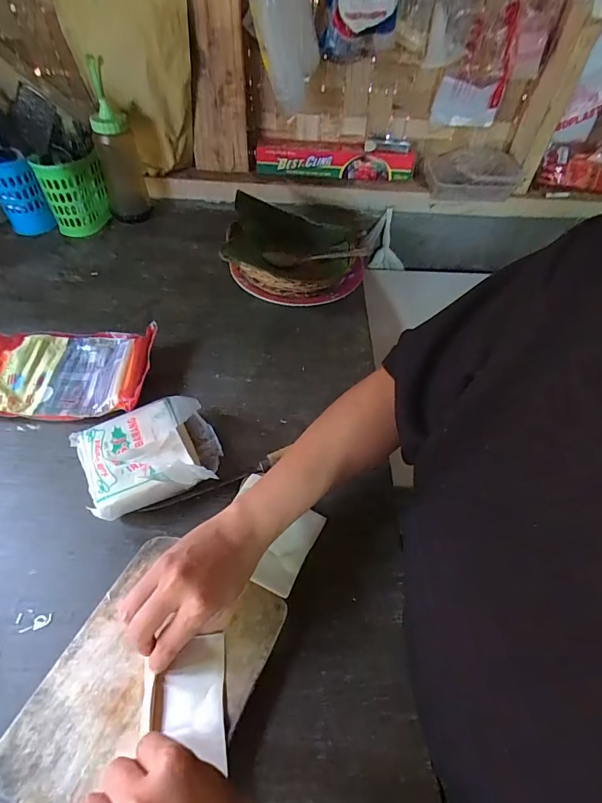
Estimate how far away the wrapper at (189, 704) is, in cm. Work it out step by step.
Edge pixels: (221, 631), (225, 776)
Physical size ≈ 11.8 cm
Size in the image = sqrt((225 - 221)^2 + (776 - 631)^2) = 145 px
Focal length ≈ 420 px
Depth = focal length * physical size / size in the image = 420 * 11.8 / 145 = 34.2 cm
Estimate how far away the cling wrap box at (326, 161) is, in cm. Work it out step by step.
Edge pixels: (255, 160), (416, 163)
Physical size ≈ 32.6 cm
Size in the image = sqrt((416 - 255)^2 + (163 - 160)^2) = 161 px
Depth = focal length * physical size / size in the image = 420 * 32.6 / 161 = 85.0 cm
